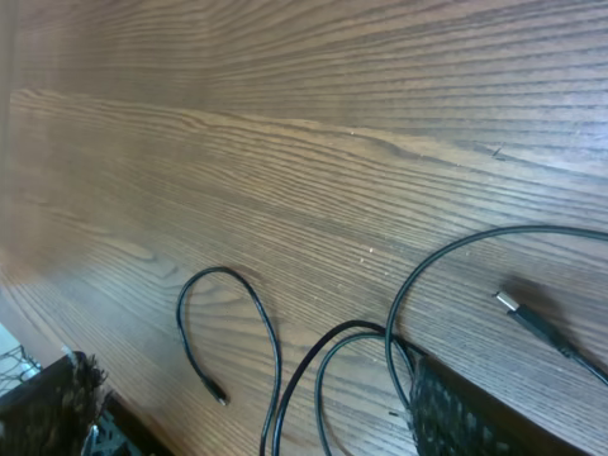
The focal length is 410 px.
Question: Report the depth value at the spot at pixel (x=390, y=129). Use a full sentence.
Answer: The z-distance from the camera to the spot at pixel (x=390, y=129) is 29.7 cm.

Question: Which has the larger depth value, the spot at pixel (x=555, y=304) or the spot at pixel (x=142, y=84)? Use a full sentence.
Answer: Comparing how far the spot at pixel (x=555, y=304) and the spot at pixel (x=142, y=84) are from the camera, the farther is the spot at pixel (x=142, y=84).

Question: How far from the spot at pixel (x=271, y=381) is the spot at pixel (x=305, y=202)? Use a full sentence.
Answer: The segment joining the spot at pixel (x=305, y=202) and the spot at pixel (x=271, y=381) has a length of 16.1 cm.

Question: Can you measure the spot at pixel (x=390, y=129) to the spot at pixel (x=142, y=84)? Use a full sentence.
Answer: The spot at pixel (x=390, y=129) and the spot at pixel (x=142, y=84) sit about 30.5 cm from each other.

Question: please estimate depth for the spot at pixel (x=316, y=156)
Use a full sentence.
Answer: In this image, the depth of the spot at pixel (x=316, y=156) is roughly 33.0 cm.

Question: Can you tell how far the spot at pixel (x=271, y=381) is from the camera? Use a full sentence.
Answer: The picture puts the spot at pixel (x=271, y=381) at a depth of 36.0 cm.

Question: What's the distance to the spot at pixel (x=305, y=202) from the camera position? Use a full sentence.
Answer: The distance from the camera to the spot at pixel (x=305, y=202) is 33.7 cm.

